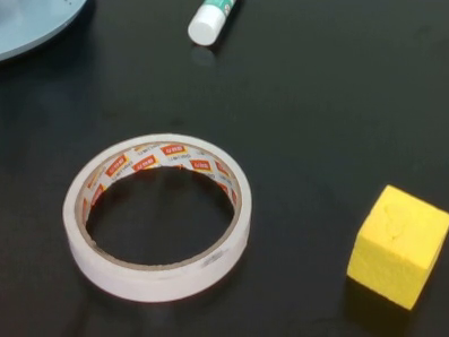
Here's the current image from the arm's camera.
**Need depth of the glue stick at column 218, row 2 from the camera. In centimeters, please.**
~47.9cm

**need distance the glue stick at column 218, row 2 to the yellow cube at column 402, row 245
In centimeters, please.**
~23.1cm

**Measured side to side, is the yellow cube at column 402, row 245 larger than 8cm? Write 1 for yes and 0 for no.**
0

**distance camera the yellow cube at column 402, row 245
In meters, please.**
~0.313m

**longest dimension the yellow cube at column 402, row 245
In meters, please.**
~0.050m

